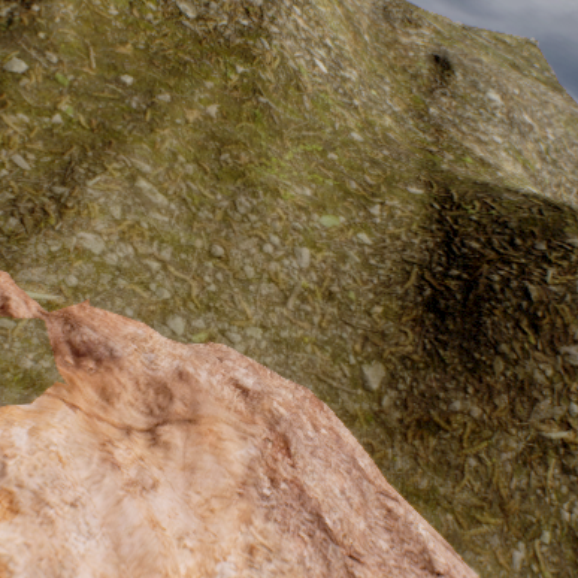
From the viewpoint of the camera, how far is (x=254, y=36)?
122ft

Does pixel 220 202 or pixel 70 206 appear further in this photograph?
pixel 220 202

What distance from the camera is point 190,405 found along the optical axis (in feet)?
62.8

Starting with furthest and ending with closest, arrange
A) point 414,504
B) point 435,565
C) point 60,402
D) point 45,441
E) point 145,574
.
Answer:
point 414,504
point 435,565
point 60,402
point 45,441
point 145,574

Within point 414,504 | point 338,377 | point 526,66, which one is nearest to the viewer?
point 414,504

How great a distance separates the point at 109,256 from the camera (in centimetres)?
2189

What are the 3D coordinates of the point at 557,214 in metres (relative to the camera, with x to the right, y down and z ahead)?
(16.15, -4.61, 31.19)

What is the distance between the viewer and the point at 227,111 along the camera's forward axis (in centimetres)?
3198

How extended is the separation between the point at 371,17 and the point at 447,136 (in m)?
24.0

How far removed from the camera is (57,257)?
67.5 ft

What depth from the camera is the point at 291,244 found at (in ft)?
90.7

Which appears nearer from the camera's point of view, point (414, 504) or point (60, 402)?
point (60, 402)

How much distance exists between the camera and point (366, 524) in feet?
62.5

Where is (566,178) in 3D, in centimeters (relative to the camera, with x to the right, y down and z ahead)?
(2886, -1175, 5399)

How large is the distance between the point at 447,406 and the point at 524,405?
402 centimetres

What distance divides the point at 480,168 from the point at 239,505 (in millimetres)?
34370

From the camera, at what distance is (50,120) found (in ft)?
84.4

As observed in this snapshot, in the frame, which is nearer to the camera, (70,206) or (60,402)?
(60,402)

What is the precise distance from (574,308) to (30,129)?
31.1 metres

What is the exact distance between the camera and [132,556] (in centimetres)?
1449

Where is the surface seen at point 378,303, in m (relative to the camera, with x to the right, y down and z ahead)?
(4.84, 0.80, 27.50)

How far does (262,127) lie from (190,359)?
1882 cm

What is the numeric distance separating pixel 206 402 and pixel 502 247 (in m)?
20.4
